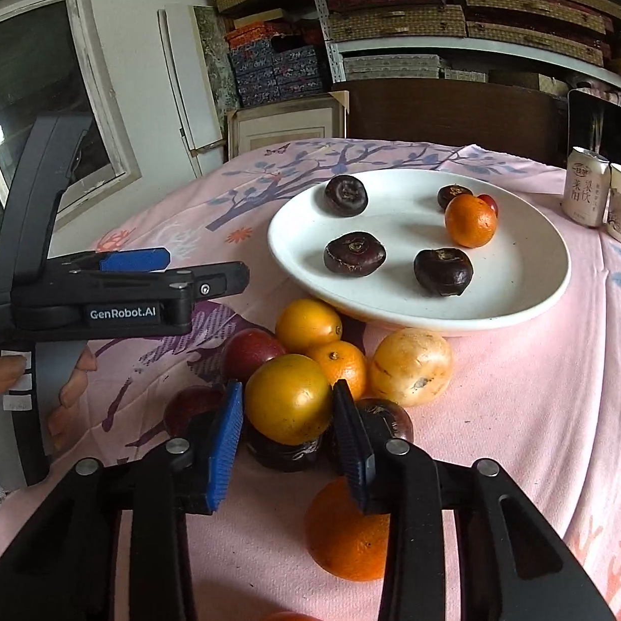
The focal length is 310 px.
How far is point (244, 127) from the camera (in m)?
1.311
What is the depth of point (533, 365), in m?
0.144
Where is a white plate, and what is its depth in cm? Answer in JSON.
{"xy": [522, 270], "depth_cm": 19.5}
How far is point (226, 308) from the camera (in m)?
0.244
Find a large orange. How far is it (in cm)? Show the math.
Position in the image: (338, 358)
Endpoints: (326, 344), (365, 392)
Size in pixels = √((365 − 326)² + (392 − 344)²) = 62 px
Physical size ≈ 3.0 cm
Depth = focal length × physical size / size in pixels = 310 × 3.0 / 62 = 15.0 cm
